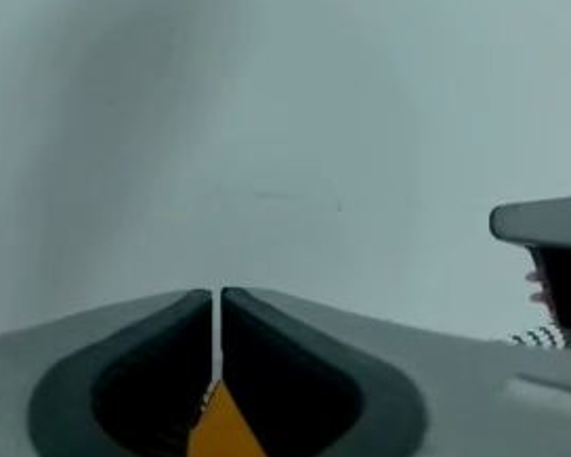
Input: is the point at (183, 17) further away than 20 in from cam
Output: No
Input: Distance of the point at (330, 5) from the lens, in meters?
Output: The point at (330, 5) sits about 0.420 m away.
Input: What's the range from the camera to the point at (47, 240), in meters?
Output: Its depth is about 0.377 m.
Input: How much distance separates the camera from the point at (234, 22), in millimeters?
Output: That's 381 mm.
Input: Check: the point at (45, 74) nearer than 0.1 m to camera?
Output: No
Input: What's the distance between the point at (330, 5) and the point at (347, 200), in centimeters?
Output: The distance is about 31.1 cm.
